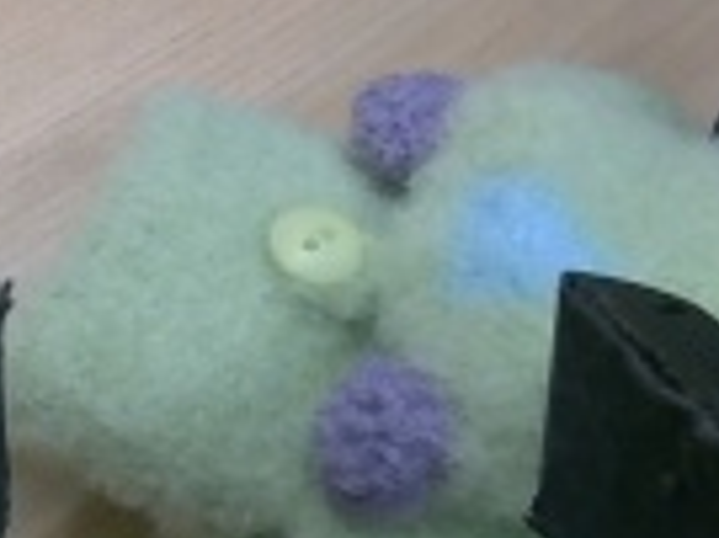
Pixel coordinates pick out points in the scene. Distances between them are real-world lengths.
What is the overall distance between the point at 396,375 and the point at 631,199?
0.034 meters

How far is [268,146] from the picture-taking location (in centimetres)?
14.7

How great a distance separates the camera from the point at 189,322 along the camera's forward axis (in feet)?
0.430

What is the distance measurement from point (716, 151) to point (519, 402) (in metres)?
0.059

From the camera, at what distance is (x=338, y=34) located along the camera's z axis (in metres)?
0.211

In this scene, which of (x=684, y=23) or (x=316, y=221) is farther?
(x=684, y=23)

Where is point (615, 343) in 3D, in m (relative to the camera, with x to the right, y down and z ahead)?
(0.018, 0.005, 0.088)

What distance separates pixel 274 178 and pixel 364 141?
0.014 m

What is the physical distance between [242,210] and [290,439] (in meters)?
0.029

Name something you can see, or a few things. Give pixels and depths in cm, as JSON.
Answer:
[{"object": "toy", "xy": [450, 242], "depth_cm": 13.3}]

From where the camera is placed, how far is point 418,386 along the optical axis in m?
0.125

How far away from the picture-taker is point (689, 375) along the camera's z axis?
0.265ft

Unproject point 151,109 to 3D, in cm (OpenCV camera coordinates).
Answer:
(-2.7, -2.0, 14.6)

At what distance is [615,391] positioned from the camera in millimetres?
87

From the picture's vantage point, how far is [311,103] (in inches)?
7.82

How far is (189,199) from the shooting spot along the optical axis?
5.46 inches

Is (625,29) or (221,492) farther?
(625,29)
